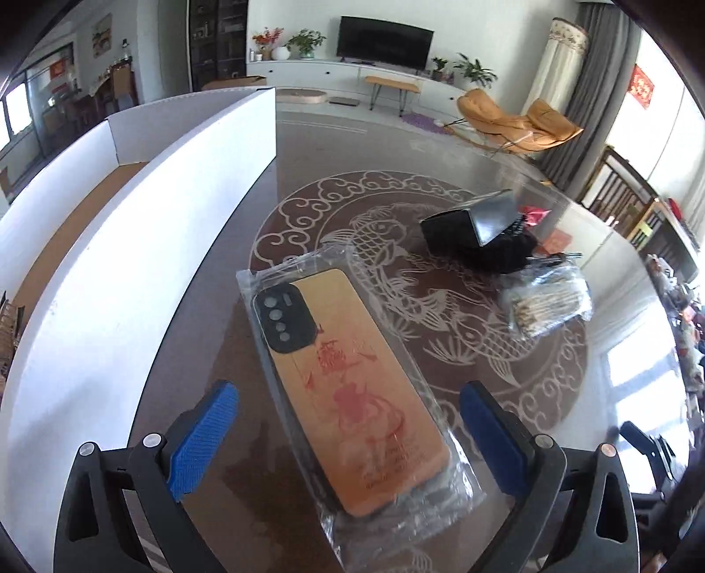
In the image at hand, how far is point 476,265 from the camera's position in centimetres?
23.7

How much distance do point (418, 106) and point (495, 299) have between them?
2612mm

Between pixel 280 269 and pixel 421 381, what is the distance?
13.4 centimetres

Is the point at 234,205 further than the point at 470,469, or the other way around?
the point at 234,205

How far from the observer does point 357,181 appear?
292 millimetres

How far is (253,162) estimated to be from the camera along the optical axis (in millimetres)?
251

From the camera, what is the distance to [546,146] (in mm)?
1276

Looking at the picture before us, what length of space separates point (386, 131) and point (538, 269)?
35.0cm

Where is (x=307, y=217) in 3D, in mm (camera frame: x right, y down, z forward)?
(-36, -83, 245)

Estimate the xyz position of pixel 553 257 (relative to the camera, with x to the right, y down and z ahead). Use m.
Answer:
(0.226, -0.053, 0.229)

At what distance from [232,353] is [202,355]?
2.3 centimetres

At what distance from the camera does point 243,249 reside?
215mm

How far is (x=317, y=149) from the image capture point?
333 mm

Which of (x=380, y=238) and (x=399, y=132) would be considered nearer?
(x=380, y=238)

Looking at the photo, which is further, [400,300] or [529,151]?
[529,151]

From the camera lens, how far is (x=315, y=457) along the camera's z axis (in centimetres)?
13.8

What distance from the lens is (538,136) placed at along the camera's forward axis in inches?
49.58

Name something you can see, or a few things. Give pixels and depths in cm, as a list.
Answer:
- black box (472, 221): 18.8 cm
- long white box (132, 247): 11.2 cm
